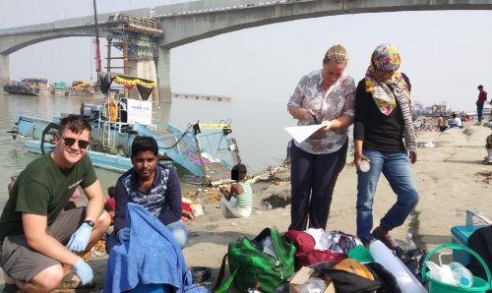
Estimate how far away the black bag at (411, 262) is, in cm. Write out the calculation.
Edge pixels: (393, 249), (422, 281)
Physical size ≈ 32.8 cm
Apparent size = sqrt((422 - 393)^2 + (281 - 249)^2) = 43 px
Focal length ≈ 400 px
Depth = focal length * physical size / apparent size = 400 * 32.8 / 43 = 305.1 cm
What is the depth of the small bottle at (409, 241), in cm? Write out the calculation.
Edge pixels: (408, 232), (408, 250)
Physical size ≈ 17.0 cm
Apparent size = 250 - 232 = 18 px
Depth = focal length * physical size / apparent size = 400 * 17.0 / 18 = 377.8 cm
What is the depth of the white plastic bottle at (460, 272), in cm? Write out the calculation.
Edge pixels: (456, 261), (468, 287)
Physical size ≈ 16.0 cm
Apparent size = sqrt((468 - 456)^2 + (287 - 261)^2) = 29 px
Depth = focal length * physical size / apparent size = 400 * 16.0 / 29 = 220.7 cm
